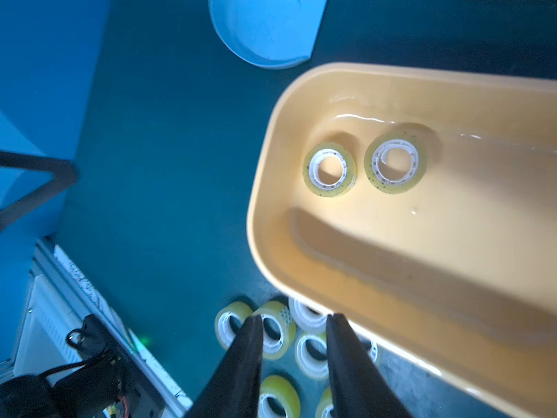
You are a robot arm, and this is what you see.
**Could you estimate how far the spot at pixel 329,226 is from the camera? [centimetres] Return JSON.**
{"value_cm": 21.9}

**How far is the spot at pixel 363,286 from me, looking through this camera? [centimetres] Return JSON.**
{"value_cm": 19.4}

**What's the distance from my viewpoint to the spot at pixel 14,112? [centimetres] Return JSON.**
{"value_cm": 35.5}

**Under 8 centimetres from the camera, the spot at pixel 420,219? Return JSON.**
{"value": false}

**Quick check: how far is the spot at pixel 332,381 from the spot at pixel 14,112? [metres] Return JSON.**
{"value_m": 0.522}

